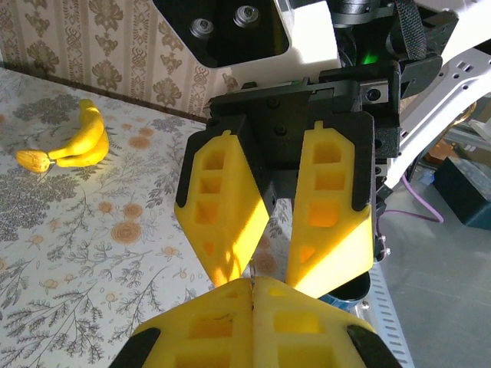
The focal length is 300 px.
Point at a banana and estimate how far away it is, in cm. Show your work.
Pixel: (94, 156)
Opposite edges: (68, 166), (108, 141)
Size in pixels = sqrt((108 - 68)^2 + (166 - 141)^2) = 47 px
Actual size: about 7.7 cm
Depth = focal length * actual size / size in pixels = 300 * 7.7 / 47 = 49.1 cm
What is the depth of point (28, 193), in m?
0.419
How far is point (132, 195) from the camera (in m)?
0.472
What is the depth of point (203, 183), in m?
0.128
